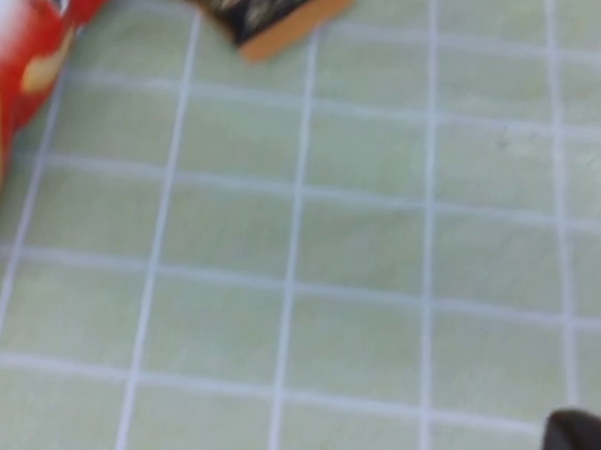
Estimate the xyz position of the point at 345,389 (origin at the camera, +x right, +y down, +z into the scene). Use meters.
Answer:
(0.015, 0.054, 0.304)

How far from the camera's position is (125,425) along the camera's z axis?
0.953 ft

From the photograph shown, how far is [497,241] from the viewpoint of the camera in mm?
336

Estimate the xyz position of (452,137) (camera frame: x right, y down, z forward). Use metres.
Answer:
(0.058, -0.034, 0.357)

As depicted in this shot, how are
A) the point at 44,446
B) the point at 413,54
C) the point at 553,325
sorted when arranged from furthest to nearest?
the point at 413,54, the point at 553,325, the point at 44,446

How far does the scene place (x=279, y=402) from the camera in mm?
299

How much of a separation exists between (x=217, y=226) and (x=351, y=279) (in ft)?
0.170

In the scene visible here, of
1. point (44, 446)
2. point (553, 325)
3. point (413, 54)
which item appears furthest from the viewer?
point (413, 54)

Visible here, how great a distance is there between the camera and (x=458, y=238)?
13.21 inches

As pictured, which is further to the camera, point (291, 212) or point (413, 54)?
point (413, 54)

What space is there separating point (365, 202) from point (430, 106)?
0.053 metres

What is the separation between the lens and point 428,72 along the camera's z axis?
37.1cm

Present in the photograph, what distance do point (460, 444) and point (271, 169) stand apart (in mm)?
119

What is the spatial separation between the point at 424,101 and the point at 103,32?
0.132m

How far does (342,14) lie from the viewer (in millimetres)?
383

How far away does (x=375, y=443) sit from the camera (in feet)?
0.971

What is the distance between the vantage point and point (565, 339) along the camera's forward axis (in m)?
0.320

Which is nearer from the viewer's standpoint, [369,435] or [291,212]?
[369,435]

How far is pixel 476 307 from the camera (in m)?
0.323

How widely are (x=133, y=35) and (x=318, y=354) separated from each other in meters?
0.153

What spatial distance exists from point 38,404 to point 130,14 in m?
0.167

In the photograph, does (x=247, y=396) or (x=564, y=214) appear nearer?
(x=247, y=396)

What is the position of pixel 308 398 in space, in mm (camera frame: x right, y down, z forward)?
(2, 57, 301)
